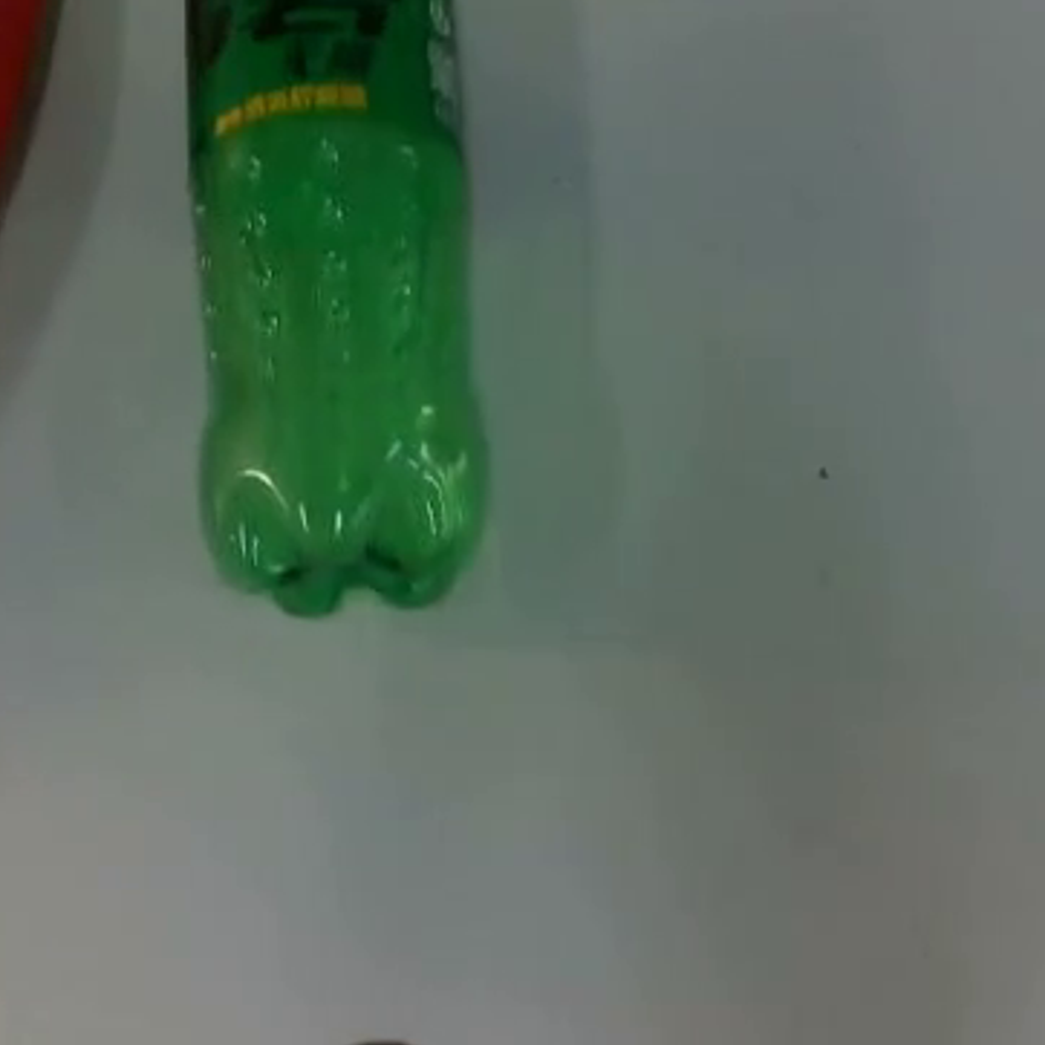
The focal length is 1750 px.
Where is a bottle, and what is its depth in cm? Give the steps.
Position in the image: (344, 474)
Edge pixels: (204, 280), (466, 271)
Size in the image = √((466 - 204)² + (280 - 271)²) = 262 px
Physical size ≈ 5.9 cm
Distance = focal length · physical size / size in the image = 1750 · 5.9 / 262 = 39.4 cm
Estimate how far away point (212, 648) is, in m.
0.419
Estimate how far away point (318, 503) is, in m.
0.372
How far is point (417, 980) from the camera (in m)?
0.396
